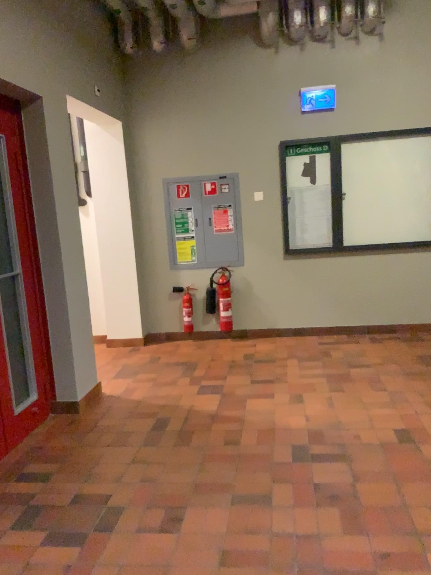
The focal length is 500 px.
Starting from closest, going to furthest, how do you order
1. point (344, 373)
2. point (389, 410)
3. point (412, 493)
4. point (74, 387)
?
point (412, 493), point (389, 410), point (74, 387), point (344, 373)

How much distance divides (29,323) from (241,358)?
6.43 ft

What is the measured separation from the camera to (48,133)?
3.35 metres

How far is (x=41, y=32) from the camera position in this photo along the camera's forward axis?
10.8 feet

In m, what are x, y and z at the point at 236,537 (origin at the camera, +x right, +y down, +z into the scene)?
(0.09, 1.07, 2.15)

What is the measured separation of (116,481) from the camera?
105 inches

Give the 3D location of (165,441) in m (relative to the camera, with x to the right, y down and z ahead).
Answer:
(-0.30, 0.94, 3.08)

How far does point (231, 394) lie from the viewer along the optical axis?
3.78 meters

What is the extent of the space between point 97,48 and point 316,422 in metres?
3.60

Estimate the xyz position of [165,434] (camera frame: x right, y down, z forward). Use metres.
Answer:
(-0.31, 0.92, 3.17)

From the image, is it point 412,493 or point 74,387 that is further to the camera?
point 74,387

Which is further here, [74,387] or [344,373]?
[344,373]

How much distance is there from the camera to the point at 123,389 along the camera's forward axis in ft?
13.2

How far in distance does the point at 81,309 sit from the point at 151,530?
194 cm

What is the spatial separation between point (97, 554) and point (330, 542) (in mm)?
969

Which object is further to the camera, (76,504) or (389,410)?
(389,410)

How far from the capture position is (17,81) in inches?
116

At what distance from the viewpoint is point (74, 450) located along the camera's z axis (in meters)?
3.02

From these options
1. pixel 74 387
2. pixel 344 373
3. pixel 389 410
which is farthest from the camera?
pixel 344 373

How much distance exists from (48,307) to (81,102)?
1.71m

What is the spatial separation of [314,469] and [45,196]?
2.41m

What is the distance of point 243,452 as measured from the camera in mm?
2869

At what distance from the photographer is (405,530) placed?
2.13 meters
